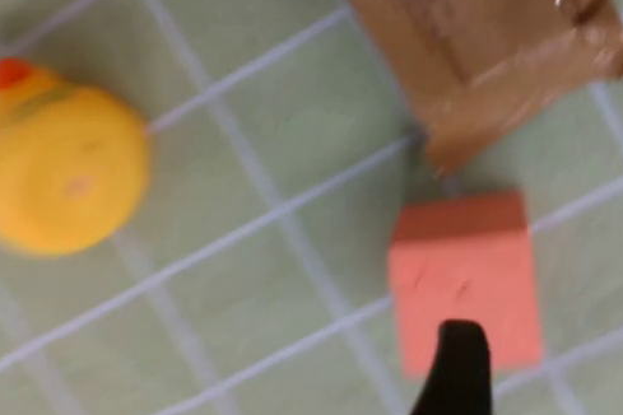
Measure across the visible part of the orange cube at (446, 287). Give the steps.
True size ≈ 3.5 cm
Edges: (392, 293), (534, 278)
Size in the image = √((534 - 392)² + (293 - 278)²) = 143 px
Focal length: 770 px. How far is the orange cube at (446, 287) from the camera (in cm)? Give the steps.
Distance from the camera = focal length · true size / size in the image = 770 · 3.5 / 143 = 18.8 cm
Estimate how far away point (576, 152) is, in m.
0.21
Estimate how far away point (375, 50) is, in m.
0.21
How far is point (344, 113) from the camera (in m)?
0.22
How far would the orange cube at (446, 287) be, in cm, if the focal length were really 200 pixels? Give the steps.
Distance from the camera = focal length · true size / size in the image = 200 · 3.5 / 143 = 4.9 cm
